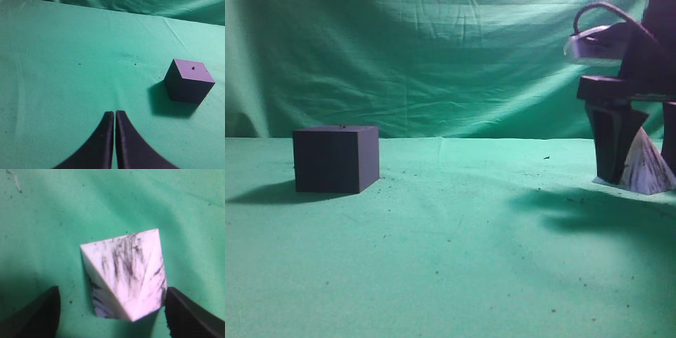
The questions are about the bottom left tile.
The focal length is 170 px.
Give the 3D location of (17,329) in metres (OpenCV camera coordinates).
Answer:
(-0.037, 0.032, 0.068)

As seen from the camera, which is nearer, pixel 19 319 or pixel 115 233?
pixel 19 319

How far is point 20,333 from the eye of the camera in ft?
0.220

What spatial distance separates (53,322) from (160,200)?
0.108 m

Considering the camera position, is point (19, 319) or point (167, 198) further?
point (167, 198)

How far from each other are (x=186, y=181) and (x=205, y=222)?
0.033m

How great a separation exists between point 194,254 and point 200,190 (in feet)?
0.154

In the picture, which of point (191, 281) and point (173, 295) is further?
point (191, 281)

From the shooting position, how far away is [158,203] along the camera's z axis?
128 mm

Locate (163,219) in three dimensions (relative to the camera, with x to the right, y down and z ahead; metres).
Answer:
(0.038, -0.021, 0.130)

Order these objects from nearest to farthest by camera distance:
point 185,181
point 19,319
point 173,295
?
point 19,319 → point 173,295 → point 185,181

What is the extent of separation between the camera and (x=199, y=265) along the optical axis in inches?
5.31

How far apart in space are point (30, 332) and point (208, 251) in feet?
0.421

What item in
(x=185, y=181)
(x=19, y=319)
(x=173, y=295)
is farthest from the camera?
(x=185, y=181)

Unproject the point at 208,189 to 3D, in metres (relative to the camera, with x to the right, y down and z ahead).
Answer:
(0.068, -0.041, 0.125)

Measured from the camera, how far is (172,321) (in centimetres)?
10.3

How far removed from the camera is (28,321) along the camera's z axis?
74 mm

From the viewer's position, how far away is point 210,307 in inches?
5.43

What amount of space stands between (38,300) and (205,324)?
3.20 inches

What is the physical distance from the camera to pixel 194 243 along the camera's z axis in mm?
133

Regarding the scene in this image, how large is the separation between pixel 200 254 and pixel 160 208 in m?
0.047

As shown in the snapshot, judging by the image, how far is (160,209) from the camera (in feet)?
0.422

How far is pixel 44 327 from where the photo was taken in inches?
3.58
